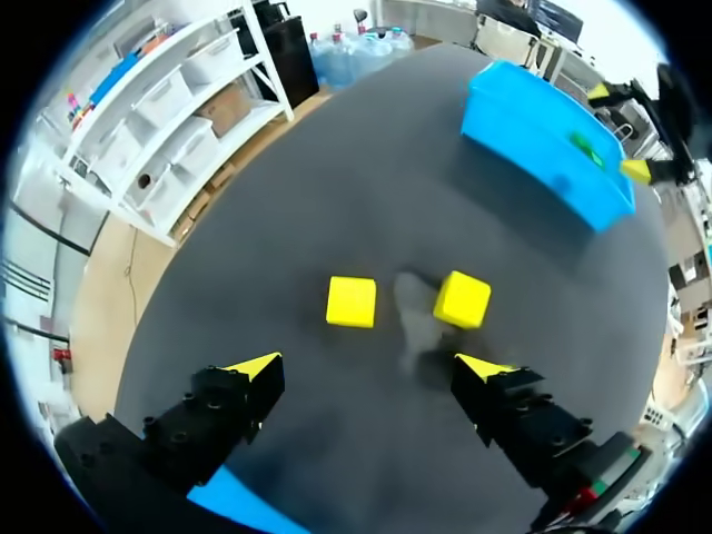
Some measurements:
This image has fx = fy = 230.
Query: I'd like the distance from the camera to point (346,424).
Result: 6.1 in.
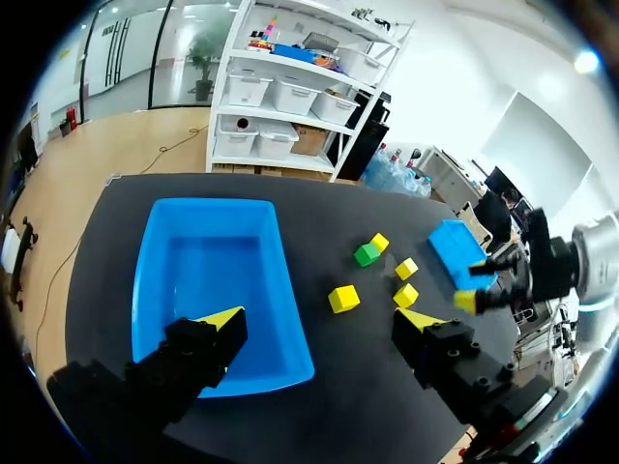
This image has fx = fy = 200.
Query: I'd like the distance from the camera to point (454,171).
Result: 96.1 in.
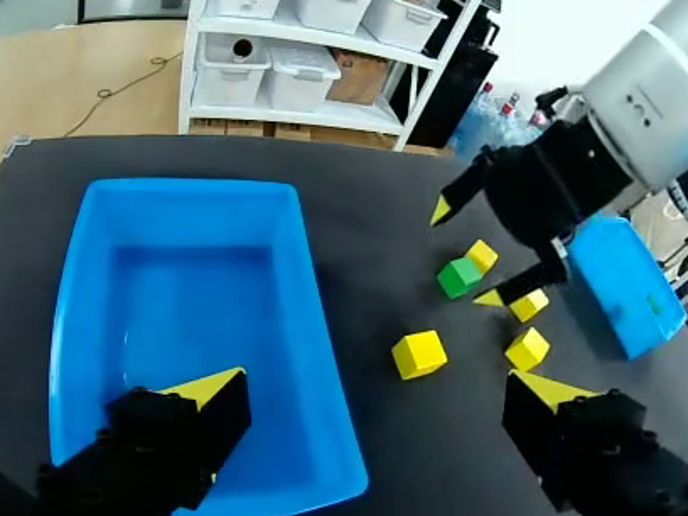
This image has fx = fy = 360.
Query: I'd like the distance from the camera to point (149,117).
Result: 55.5 in.
